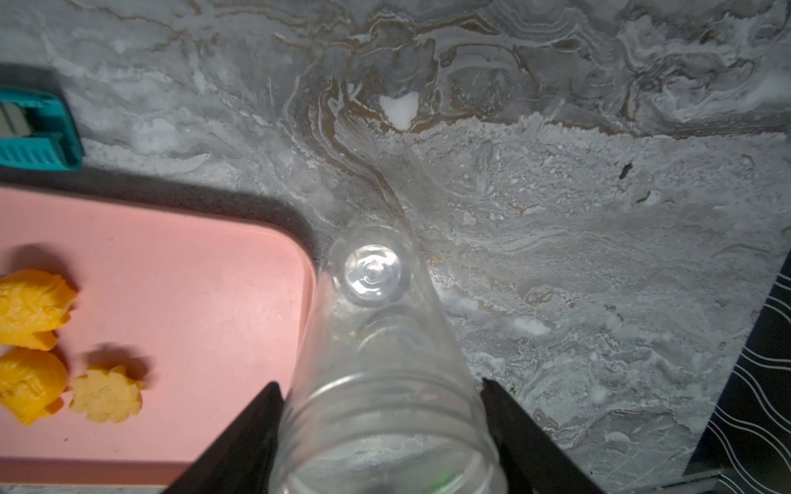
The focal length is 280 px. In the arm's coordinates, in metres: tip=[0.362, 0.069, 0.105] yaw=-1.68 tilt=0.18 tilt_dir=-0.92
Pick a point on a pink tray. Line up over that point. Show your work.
Pink tray: pixel (196, 289)
Where the gripper would land: (367, 272)
Offset right in the picture ≈ -0.108 m
Offset up in the picture ≈ -0.007 m
Picture right, in the arm's axes = (cos(yaw), sin(yaw)) = (cos(-1.68), sin(-1.68)) = (-0.109, -0.994)
Picture up, in the arm's axes = (-sin(yaw), cos(yaw)) = (0.994, -0.109)
Move = offset right × picture right + offset up × picture up = -0.108 × (-0.109, -0.994) + (-0.007) × (0.994, -0.109) = (0.005, 0.108) m
New position = tip + move = (0.362, 0.069) + (0.005, 0.108) = (0.367, 0.177) m
Length of the move = √(0.005² + 0.108²) = 0.108 m
Already lined up (within 0.02 m)? 0.108 ≥ 0.02, so no
